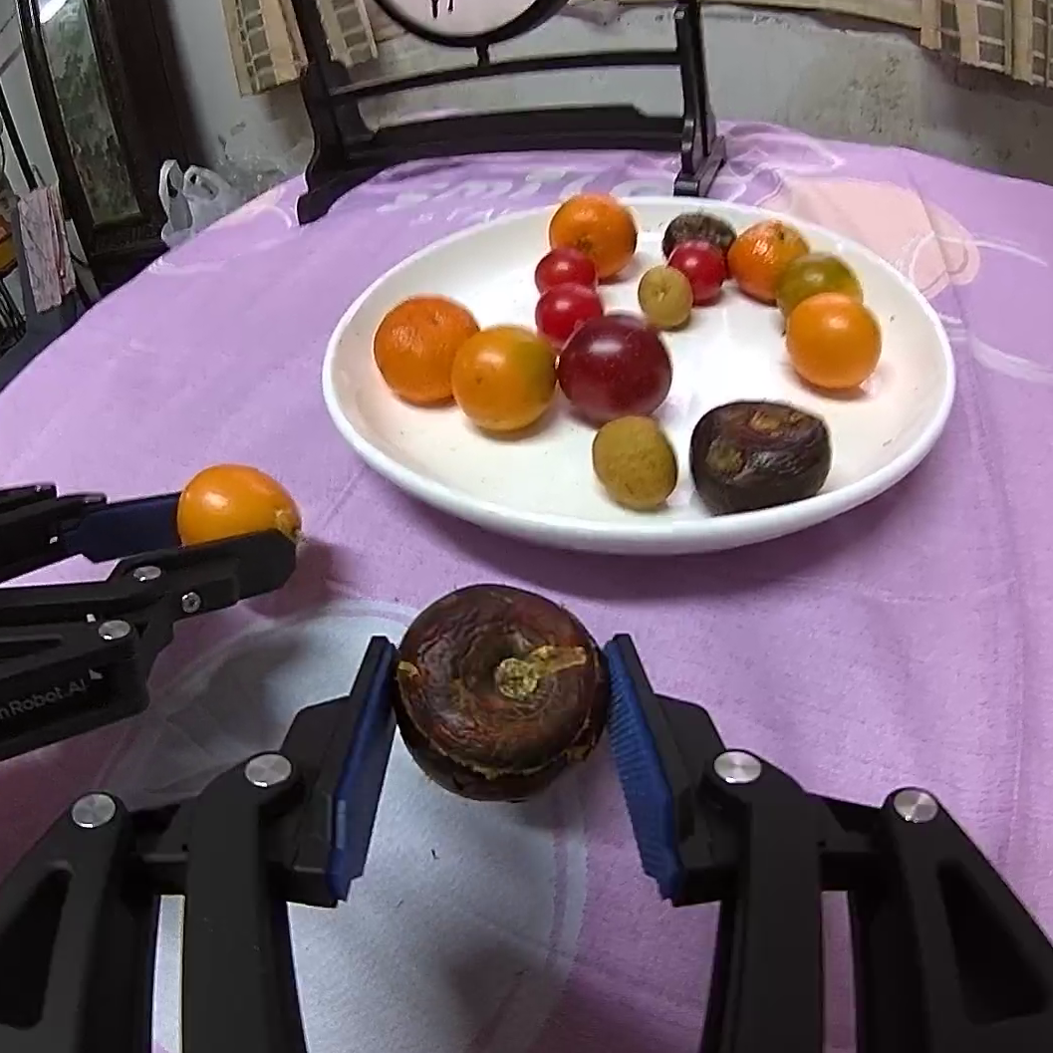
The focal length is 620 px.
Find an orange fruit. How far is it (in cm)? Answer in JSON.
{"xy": [421, 335], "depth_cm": 22.4}
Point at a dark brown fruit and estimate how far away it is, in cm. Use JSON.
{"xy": [499, 672], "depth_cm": 10.4}
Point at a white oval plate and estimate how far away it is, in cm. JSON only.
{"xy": [532, 488], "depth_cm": 20.1}
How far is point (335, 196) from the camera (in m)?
0.511
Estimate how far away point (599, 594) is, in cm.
17.8
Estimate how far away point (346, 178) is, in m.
0.516
